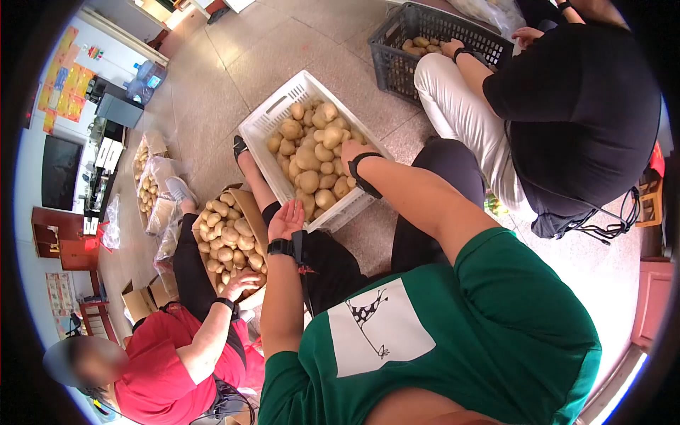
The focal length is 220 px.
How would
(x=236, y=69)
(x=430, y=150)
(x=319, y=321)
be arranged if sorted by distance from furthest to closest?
(x=236, y=69) → (x=430, y=150) → (x=319, y=321)

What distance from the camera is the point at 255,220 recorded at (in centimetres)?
71.7

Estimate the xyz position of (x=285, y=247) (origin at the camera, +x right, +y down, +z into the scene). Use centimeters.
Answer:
(-13.5, 9.0, 45.9)

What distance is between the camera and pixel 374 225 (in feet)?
2.67

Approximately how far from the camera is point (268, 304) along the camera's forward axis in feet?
1.23

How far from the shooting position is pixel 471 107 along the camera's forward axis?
0.41 metres

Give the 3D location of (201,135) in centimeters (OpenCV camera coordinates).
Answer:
(-96.5, -46.8, 115.1)

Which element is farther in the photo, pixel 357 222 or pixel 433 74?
pixel 357 222

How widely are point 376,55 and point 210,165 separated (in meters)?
1.05

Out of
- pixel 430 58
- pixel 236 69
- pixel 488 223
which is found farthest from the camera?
pixel 236 69

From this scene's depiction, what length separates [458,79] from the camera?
0.41m

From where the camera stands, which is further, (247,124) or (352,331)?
(247,124)

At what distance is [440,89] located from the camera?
1.469ft

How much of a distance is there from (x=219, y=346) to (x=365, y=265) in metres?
0.59

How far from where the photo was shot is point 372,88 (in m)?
0.88

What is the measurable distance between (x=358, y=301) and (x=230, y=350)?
0.58 m

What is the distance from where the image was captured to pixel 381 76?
0.77 m

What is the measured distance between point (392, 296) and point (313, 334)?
12.9 cm

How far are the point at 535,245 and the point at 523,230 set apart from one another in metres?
0.11

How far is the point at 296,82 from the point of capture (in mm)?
682

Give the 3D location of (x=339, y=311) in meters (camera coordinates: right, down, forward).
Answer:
(-0.013, 0.159, 0.305)

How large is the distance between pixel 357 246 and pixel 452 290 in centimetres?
59.8

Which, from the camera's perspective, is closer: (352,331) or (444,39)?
(352,331)
